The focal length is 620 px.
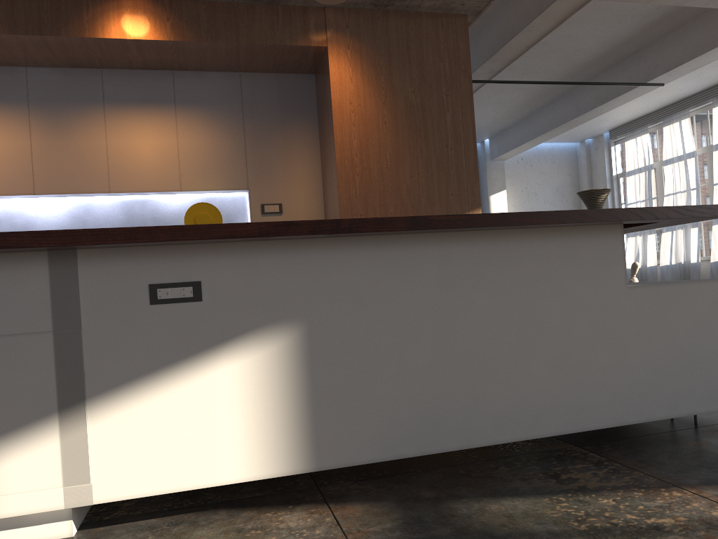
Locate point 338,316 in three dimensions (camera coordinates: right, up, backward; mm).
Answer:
(-165, -116, -2175)

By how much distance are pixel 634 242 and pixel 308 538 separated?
13.2 meters

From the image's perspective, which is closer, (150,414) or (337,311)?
(150,414)

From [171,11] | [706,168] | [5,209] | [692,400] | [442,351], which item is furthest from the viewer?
[706,168]

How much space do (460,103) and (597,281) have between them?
8.29 ft

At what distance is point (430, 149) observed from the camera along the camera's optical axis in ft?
14.9

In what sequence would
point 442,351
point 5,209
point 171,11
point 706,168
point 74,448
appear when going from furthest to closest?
point 706,168, point 5,209, point 171,11, point 442,351, point 74,448

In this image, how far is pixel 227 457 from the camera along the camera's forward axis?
2.06m

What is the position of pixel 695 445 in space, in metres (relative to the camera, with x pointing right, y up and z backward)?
(1.25, -0.65, -2.51)

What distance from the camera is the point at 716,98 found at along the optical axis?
11366mm

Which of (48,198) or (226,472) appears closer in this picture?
(226,472)

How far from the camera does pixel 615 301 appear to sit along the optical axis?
2480mm

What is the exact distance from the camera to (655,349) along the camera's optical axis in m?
2.52

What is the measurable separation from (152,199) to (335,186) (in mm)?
1470

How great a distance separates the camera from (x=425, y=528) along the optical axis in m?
1.84

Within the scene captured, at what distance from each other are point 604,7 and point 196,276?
24.0ft

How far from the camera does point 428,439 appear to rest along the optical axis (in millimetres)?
2252

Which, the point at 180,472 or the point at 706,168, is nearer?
the point at 180,472

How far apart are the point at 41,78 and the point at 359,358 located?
359 cm

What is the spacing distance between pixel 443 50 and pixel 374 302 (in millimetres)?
2989

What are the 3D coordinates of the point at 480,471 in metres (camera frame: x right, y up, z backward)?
(0.36, -0.72, -2.36)

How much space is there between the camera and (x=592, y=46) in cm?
892

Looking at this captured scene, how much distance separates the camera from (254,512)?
209cm
